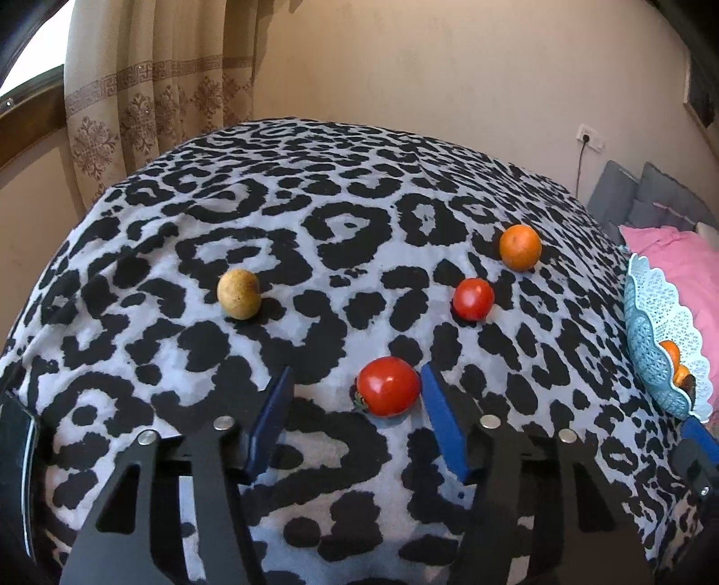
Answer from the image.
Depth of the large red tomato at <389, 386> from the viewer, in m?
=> 0.113m
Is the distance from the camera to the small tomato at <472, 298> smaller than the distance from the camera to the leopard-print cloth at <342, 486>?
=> no
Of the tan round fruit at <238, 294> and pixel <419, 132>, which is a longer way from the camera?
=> pixel <419, 132>
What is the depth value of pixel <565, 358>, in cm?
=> 15.8cm
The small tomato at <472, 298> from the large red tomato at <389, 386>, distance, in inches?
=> 3.3in
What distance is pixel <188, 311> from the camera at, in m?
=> 0.144m
